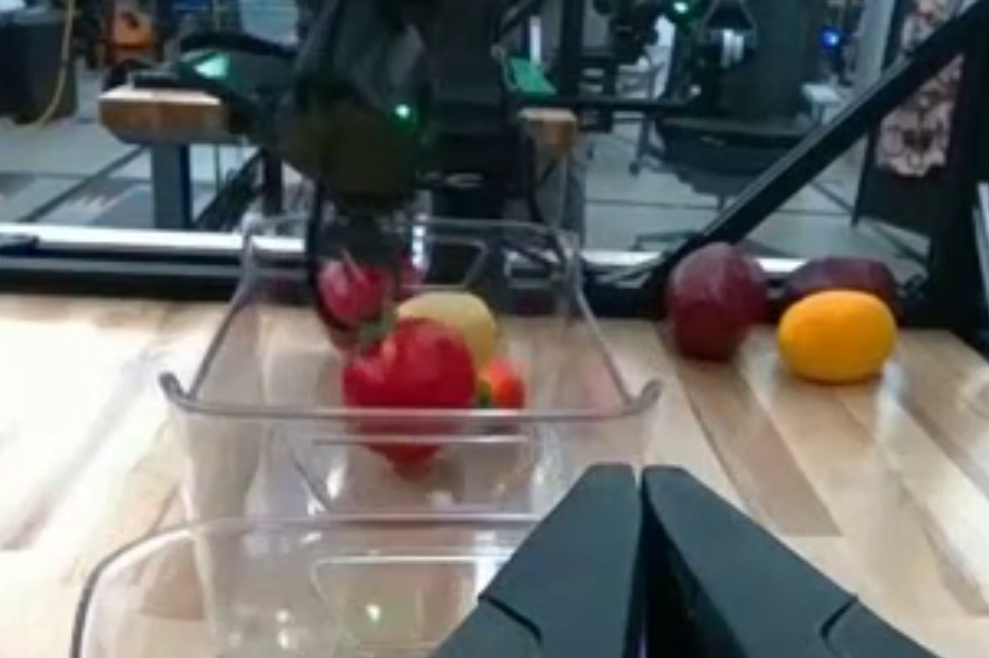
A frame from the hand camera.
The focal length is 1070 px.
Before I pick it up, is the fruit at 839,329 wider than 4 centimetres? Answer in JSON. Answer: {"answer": true}
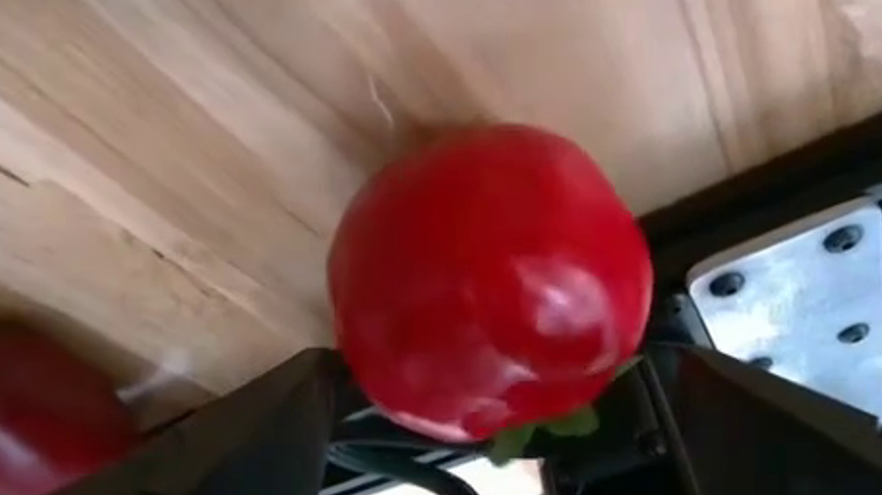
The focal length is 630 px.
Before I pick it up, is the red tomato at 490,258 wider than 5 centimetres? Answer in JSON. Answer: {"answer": true}
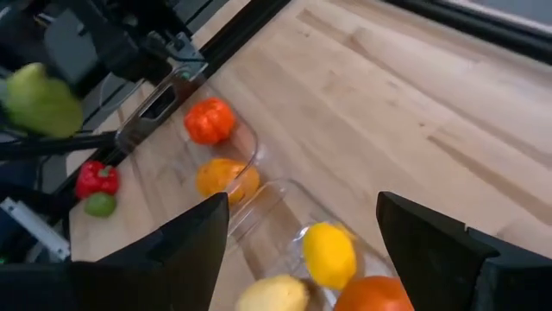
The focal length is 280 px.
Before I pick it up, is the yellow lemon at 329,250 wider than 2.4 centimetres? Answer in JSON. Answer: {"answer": true}
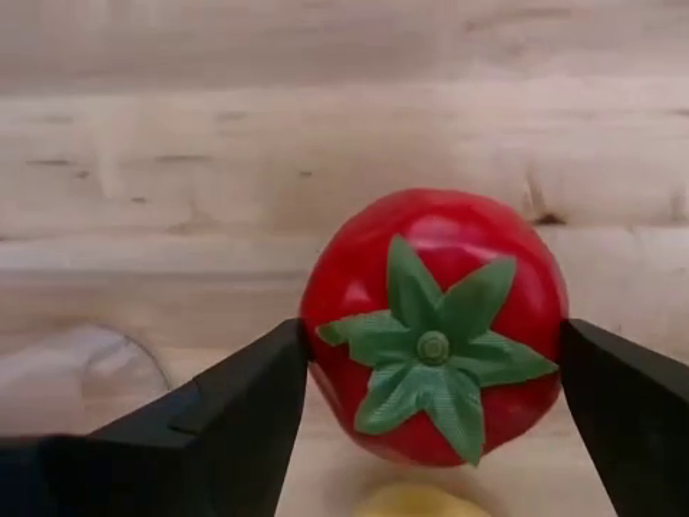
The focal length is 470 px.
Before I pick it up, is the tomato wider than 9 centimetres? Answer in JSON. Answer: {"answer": false}
